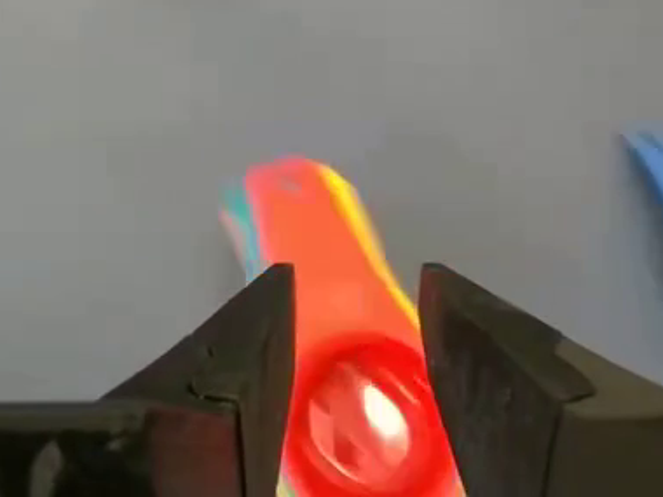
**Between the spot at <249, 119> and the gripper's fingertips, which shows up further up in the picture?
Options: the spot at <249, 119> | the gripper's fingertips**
the spot at <249, 119>

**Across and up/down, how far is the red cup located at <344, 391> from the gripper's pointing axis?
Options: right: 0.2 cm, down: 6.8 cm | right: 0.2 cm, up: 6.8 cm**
right: 0.2 cm, down: 6.8 cm

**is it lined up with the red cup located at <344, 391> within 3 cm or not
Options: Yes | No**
No

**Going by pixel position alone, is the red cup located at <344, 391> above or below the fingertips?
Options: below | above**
below

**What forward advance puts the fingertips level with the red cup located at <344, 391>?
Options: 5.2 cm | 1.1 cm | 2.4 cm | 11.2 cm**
5.2 cm

